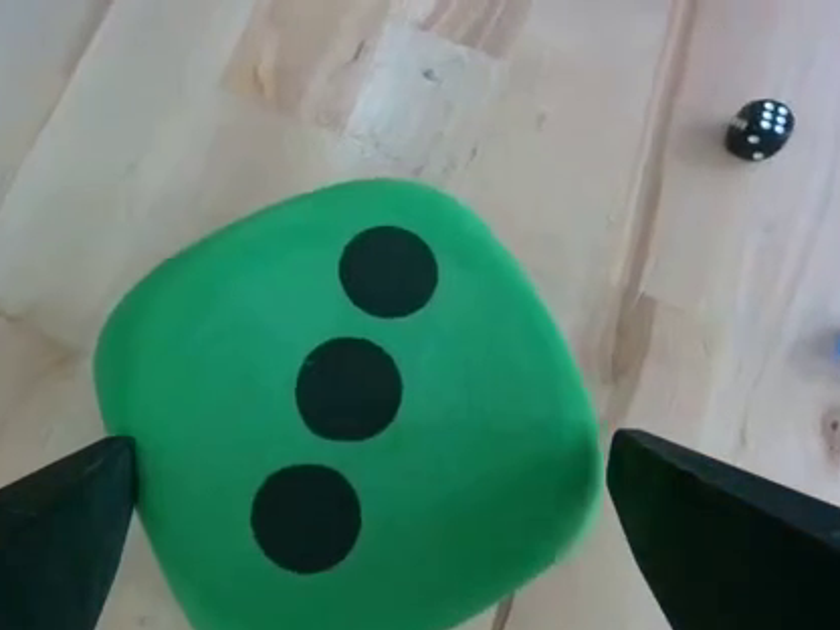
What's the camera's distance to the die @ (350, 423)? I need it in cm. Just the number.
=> 10.7
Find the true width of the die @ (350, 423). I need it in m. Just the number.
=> 0.077
